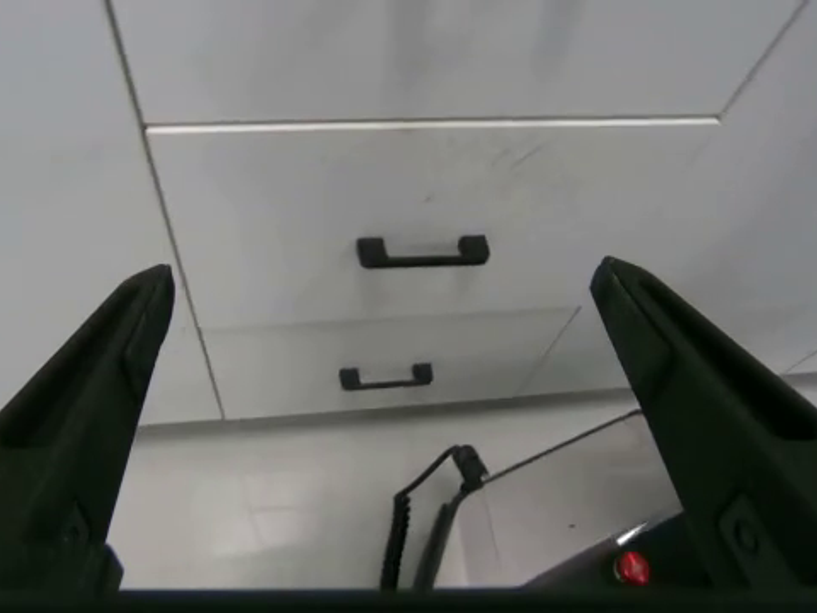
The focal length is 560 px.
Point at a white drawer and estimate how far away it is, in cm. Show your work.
Location: (547, 186)
Edge pixels: (174, 228), (638, 220)
Apparent span = sqrt((638 - 174)^2 + (228 - 220)^2) = 464 px
Physical span: about 36.4 cm
Depth = focal length * physical span / apparent span = 560 * 36.4 / 464 = 43.9 cm
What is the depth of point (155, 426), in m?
0.784
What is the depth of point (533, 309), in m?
0.539
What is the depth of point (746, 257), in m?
0.518
